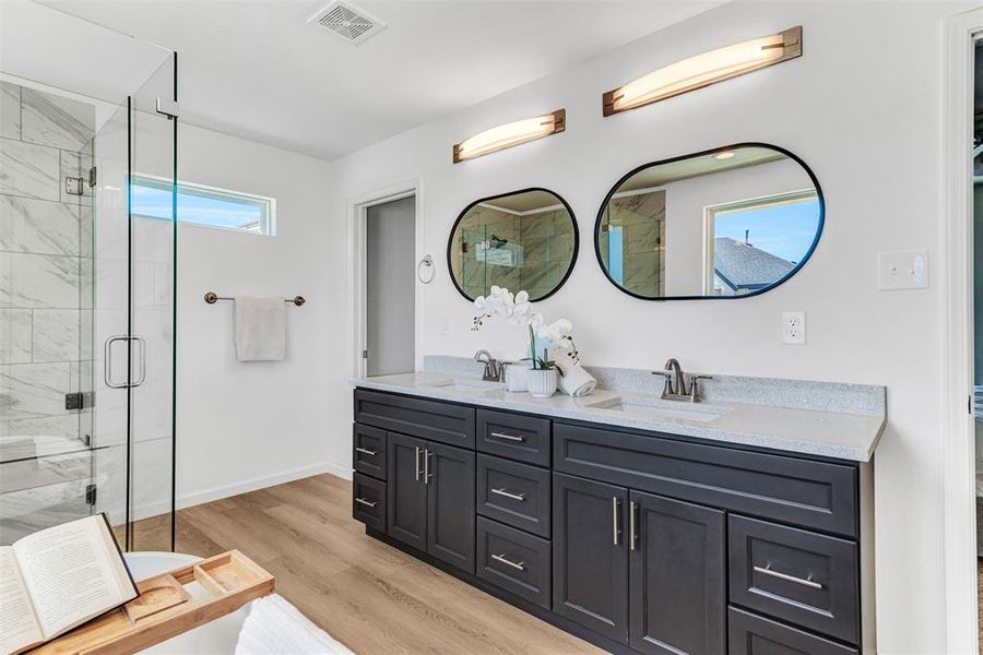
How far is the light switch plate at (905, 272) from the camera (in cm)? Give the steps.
Endpoints: (877, 269), (928, 269)
Actual span ≈ 17.1 cm
Span in pixels = 928 - 877 = 51 px
Focal length ≈ 500 px
Distance = focal length × actual span / span in pixels = 500 × 17.1 / 51 = 167.6 cm
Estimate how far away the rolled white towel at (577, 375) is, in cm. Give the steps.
Endpoints: (554, 352), (593, 391)
Actual span ≈ 25.5 cm
Span in pixels = √((593 - 554)² + (391 - 352)²) = 55 px
Distance = focal length × actual span / span in pixels = 500 × 25.5 / 55 = 231.8 cm
